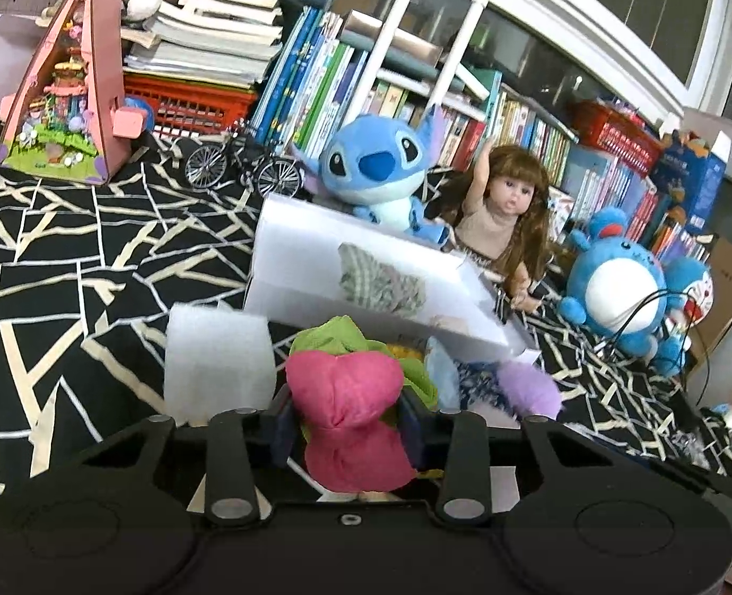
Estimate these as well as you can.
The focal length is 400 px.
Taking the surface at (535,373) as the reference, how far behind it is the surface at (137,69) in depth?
About 2.4 inches
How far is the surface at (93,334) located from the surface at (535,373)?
About 14.4 inches
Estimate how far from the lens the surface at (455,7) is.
About 27.5 inches
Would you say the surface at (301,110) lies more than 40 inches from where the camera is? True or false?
False
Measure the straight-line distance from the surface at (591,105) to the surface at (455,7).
About 14.4 inches
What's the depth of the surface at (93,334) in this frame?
About 8.3 inches
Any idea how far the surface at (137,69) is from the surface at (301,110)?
About 9.9 inches
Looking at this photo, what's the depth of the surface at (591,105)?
About 26.6 inches
